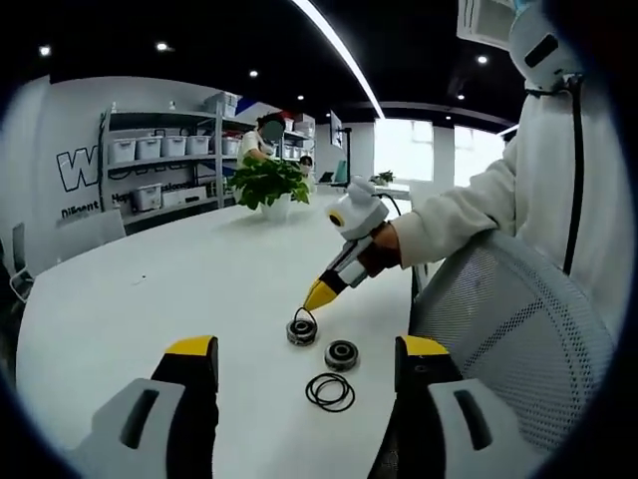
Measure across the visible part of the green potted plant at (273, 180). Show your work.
Physical size ≈ 22.3 cm
Edges: (261, 205), (284, 161)
Size in the image = √((284 − 261)² + (205 − 161)²) = 50 px
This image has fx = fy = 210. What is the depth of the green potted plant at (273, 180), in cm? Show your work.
Depth = focal length × physical size / size in the image = 210 × 22.3 / 50 = 93.7 cm
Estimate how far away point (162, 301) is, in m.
0.336
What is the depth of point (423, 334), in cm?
29.3
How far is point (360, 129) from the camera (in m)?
5.198
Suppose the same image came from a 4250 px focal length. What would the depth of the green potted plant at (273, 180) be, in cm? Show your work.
Depth = focal length × physical size / size in the image = 4250 × 22.3 / 50 = 1895.5 cm
